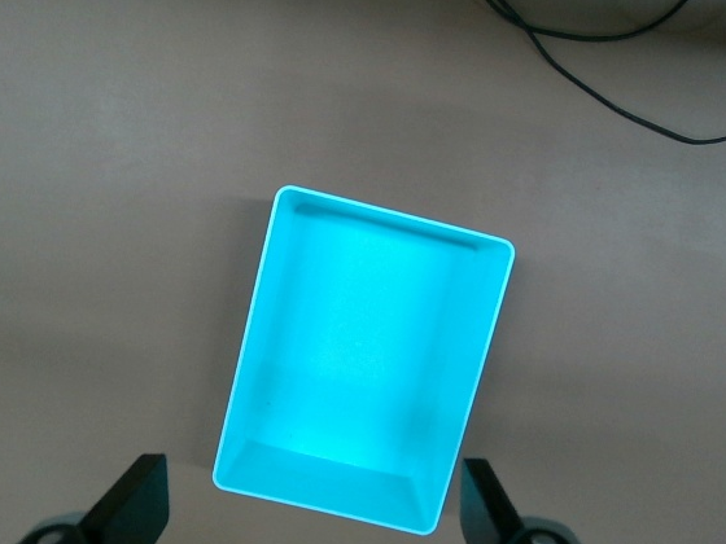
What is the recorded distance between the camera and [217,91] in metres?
0.569

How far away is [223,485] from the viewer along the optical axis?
1.646ft

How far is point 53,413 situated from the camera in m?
0.597

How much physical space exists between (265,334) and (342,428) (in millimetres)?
153

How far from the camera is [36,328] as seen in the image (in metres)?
0.587

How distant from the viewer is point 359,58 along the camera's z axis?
1.873 feet

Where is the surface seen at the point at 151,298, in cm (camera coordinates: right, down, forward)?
(-25.2, 3.2, 58.8)

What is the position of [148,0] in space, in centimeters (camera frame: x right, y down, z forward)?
(-24.0, -30.3, 55.8)

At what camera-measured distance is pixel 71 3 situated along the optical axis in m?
0.555

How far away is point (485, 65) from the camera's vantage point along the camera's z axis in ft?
1.890

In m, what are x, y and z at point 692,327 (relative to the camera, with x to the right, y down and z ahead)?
(0.400, 0.067, 0.611)

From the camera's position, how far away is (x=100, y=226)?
1.897ft

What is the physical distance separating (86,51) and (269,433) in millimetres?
491

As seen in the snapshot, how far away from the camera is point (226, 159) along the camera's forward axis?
576 millimetres

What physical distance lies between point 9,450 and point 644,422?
78.7cm

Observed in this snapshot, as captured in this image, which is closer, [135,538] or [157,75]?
[135,538]

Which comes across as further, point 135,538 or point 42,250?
point 42,250

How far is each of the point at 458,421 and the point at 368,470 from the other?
0.157m

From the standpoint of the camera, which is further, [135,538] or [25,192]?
[25,192]

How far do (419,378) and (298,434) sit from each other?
163mm

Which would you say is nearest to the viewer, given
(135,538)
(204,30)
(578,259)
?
(135,538)

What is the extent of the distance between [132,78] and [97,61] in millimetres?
43

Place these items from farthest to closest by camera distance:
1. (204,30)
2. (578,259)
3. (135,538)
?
(578,259) → (204,30) → (135,538)
